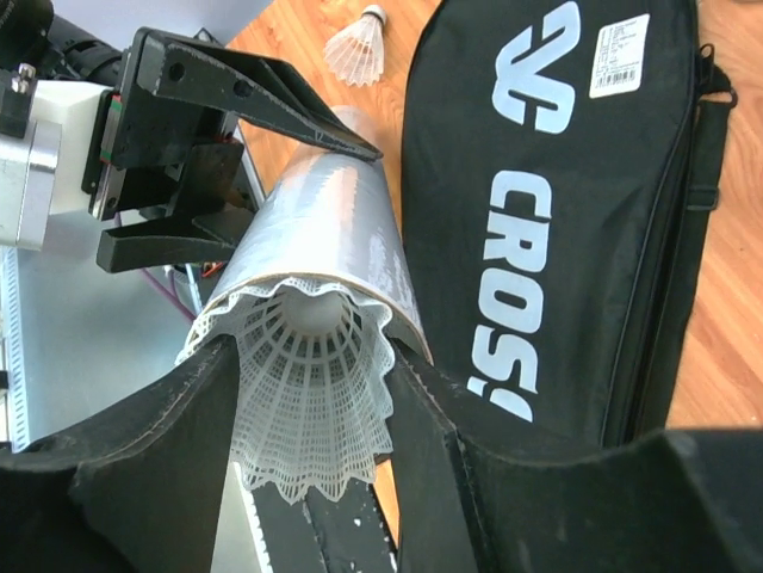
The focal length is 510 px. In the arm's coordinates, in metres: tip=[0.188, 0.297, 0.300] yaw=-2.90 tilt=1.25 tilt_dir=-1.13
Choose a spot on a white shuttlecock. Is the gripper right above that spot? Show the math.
White shuttlecock: pixel (310, 406)
Spot straight below the gripper: (332, 357)
Offset right in the image ≈ -0.004 m
Offset up in the image ≈ -0.016 m
Image right, in the arm's axes = (cos(yaw), sin(yaw)) = (cos(-2.90), sin(-2.90)) = (-0.971, -0.239)
Image up, in the arm's axes = (-sin(yaw), cos(yaw)) = (0.239, -0.971)
Move = offset right × image right + offset up × image up = -0.004 × (-0.971, -0.239) + (-0.016) × (0.239, -0.971) = (0.000, 0.016) m
New position = tip + move = (0.188, 0.297) + (0.000, 0.016) = (0.188, 0.313) m
Length of the move = √(0.000² + 0.016²) = 0.016 m
Lined up (within 0.02 m)? 0.016 < 0.02, so yes
